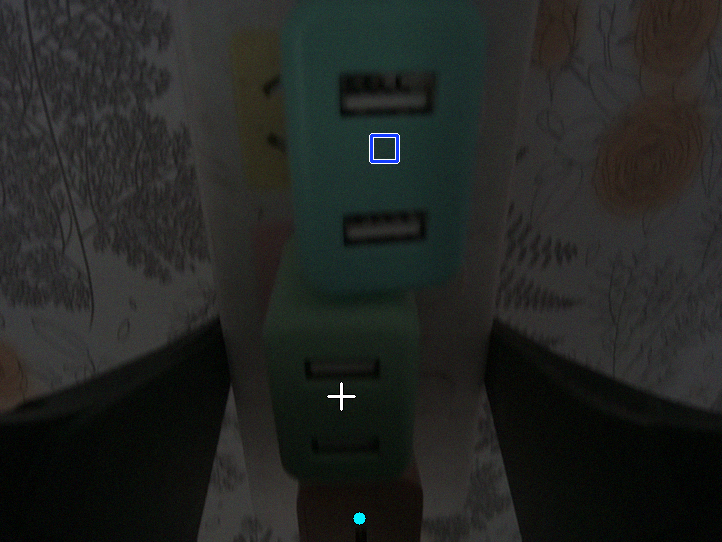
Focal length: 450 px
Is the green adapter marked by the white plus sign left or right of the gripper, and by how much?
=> 2 millimetres left
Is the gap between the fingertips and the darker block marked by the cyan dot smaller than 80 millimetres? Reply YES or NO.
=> YES
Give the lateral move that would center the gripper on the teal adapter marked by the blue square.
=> 5 millimetres right
